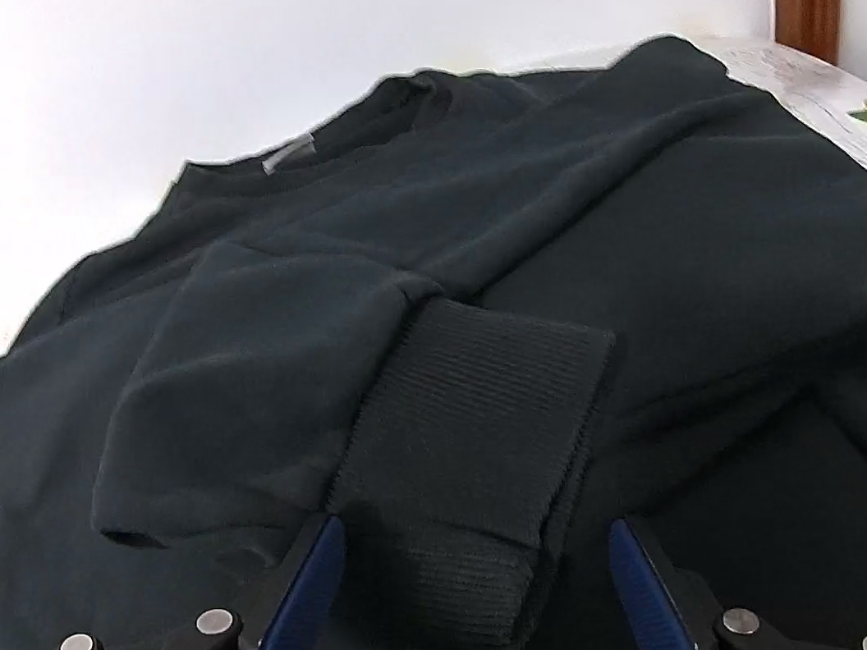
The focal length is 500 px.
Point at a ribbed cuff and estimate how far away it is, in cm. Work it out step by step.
Position in the image: (476, 446)
Endpoints: (349, 439), (577, 503)
Apparent span = √((577 − 349)² + (503 − 439)²) = 237 px
Real span ≈ 6.0 cm
Depth = focal length × real span / apparent span = 500 × 6.0 / 237 = 12.7 cm
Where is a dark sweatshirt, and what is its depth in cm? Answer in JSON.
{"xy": [566, 215], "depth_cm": 17.3}
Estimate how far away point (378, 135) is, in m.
0.28
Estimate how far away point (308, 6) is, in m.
0.27
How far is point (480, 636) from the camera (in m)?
0.10
